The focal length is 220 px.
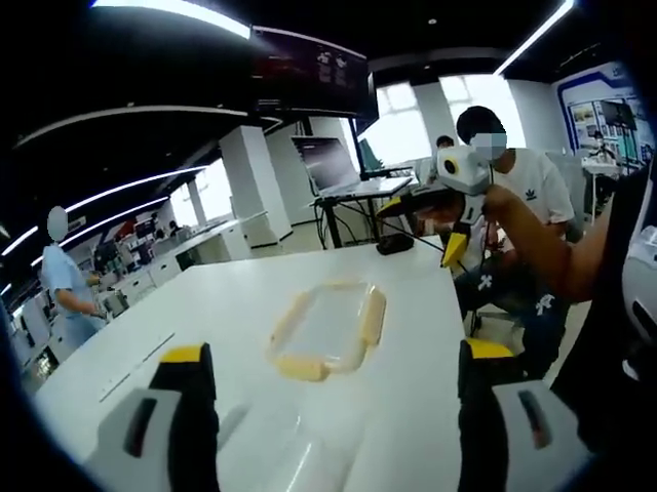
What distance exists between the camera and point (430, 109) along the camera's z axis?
3484 mm

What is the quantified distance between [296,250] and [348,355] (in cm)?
325.5

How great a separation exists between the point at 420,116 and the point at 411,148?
2.458 ft

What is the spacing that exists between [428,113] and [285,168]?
3.464 m

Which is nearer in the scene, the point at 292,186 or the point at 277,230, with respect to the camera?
the point at 277,230

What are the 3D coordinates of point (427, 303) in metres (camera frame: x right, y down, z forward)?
(0.144, 0.090, 0.301)

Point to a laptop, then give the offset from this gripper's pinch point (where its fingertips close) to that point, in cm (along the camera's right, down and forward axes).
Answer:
[331, 165], offset (-0.8, -36.4, 68.8)

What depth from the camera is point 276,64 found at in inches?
20.07

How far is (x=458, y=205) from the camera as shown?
1.032ft

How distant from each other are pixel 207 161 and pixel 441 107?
5760mm

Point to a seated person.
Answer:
(522, 193)

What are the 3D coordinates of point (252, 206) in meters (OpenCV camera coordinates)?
(-1.661, -0.789, 4.144)

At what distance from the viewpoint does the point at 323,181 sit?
741 mm

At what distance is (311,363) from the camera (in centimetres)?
24.2

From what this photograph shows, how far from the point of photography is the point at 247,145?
3769 mm

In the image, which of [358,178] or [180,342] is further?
[358,178]

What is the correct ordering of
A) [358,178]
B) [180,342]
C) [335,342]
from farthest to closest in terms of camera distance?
[358,178] > [180,342] > [335,342]

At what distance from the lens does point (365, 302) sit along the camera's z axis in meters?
0.344

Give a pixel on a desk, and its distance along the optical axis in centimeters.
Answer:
(361, 192), 64.3 centimeters

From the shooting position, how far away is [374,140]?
13.492 ft

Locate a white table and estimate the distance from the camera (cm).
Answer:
(411, 338), 24.8 cm
